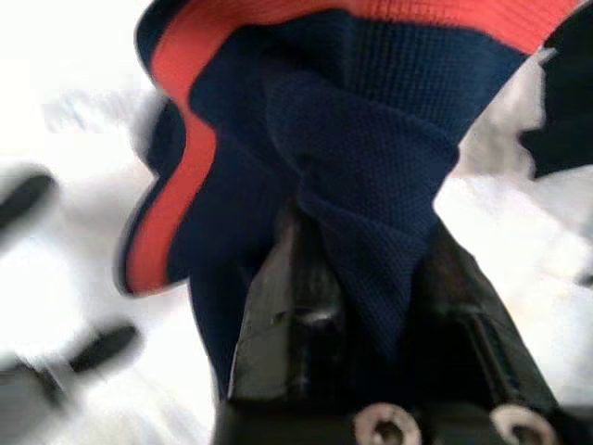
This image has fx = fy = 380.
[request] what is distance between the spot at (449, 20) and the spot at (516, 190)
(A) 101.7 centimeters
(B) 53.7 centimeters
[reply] (A) 101.7 centimeters
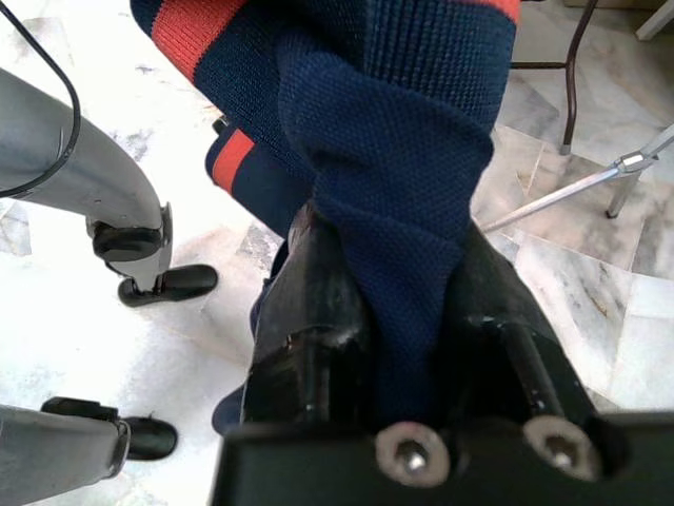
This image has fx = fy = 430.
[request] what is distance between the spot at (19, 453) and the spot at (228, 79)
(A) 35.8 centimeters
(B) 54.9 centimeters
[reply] (A) 35.8 centimeters
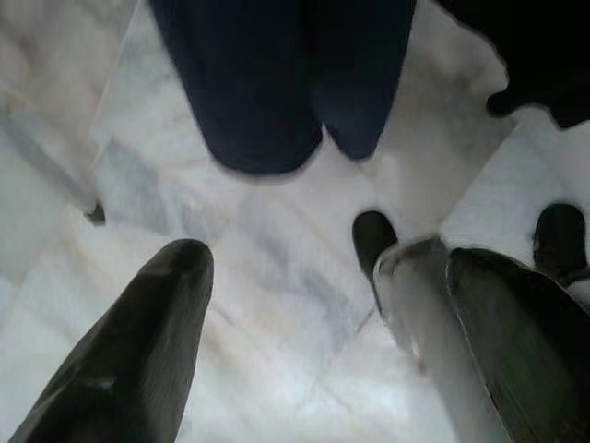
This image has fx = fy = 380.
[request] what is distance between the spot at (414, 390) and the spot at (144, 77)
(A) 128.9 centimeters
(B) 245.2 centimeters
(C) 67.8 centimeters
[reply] (C) 67.8 centimeters
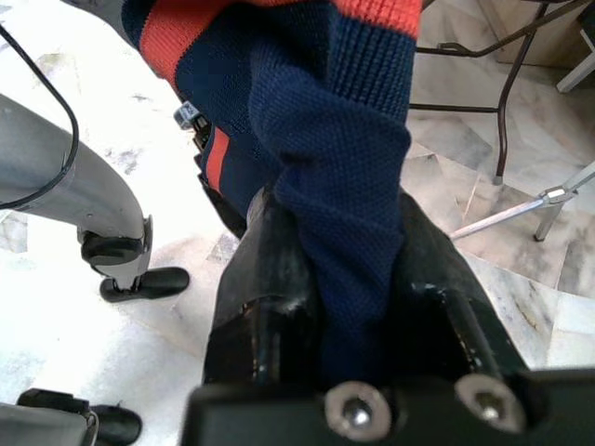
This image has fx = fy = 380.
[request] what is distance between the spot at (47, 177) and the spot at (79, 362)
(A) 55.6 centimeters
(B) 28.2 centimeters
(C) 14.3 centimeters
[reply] (A) 55.6 centimeters
